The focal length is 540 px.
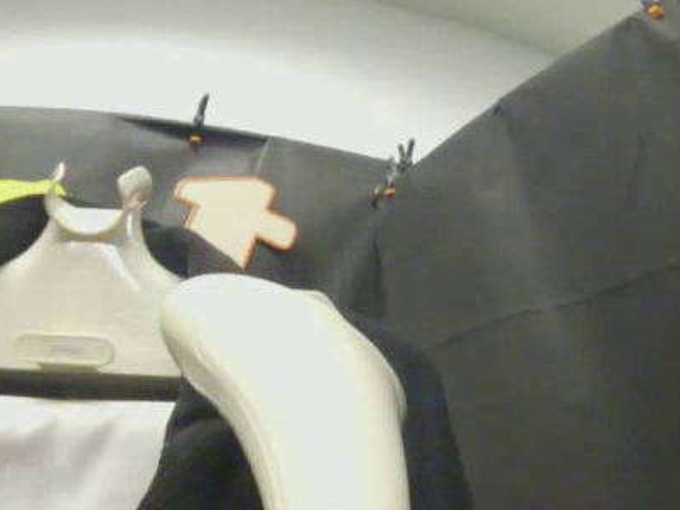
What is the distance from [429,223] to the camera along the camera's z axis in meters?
0.799

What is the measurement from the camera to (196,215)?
820mm

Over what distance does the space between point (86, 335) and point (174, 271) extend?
0.063 metres

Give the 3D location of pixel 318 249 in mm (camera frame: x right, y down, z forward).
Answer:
(-37, -12, 915)

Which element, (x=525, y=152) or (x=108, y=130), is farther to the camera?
(x=108, y=130)

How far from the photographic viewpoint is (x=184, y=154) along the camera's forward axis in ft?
2.881

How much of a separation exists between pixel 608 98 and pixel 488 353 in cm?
36.9

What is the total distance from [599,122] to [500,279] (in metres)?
0.245

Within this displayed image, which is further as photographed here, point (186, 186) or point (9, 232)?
point (186, 186)

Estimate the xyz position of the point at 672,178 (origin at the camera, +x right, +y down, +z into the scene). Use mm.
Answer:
(305, -101, 439)

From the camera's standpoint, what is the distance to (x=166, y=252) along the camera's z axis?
11.07 inches

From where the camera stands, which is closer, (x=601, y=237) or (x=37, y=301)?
(x=37, y=301)

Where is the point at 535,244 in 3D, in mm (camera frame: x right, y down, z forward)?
(218, -21, 587)

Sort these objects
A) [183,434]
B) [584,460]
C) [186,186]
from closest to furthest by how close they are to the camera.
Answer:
[183,434] < [584,460] < [186,186]

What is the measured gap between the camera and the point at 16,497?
0.170 meters

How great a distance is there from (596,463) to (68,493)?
44.8 cm

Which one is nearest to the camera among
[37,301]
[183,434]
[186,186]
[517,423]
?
[183,434]

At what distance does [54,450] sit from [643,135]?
1.844 feet

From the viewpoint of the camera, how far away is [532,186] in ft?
2.011

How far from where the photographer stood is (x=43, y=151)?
0.748 metres

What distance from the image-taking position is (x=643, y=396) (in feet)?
1.354

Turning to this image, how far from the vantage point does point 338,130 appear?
108.1 centimetres

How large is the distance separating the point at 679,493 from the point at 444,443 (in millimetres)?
269
